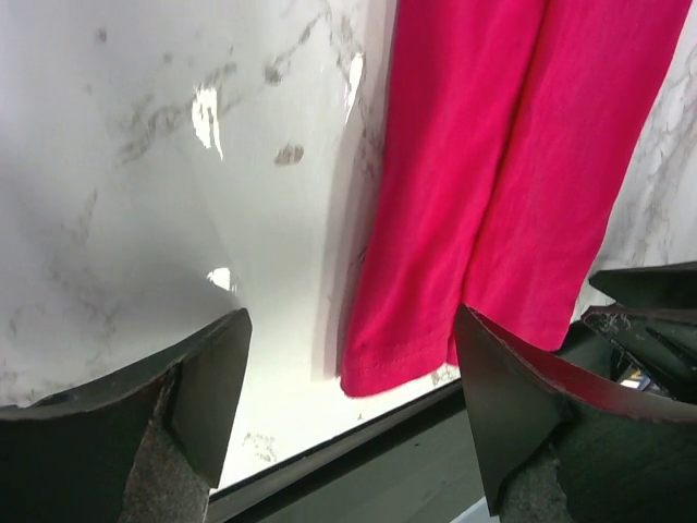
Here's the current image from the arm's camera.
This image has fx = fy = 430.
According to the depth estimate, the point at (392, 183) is sixteen centimetres from the camera.
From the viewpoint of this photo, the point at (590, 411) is six centimetres away.
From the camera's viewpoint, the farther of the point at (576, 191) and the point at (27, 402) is the point at (576, 191).
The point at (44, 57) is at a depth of ten centimetres.
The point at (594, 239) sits twenty-seven centimetres from the camera.
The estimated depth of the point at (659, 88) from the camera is twenty-five centimetres.
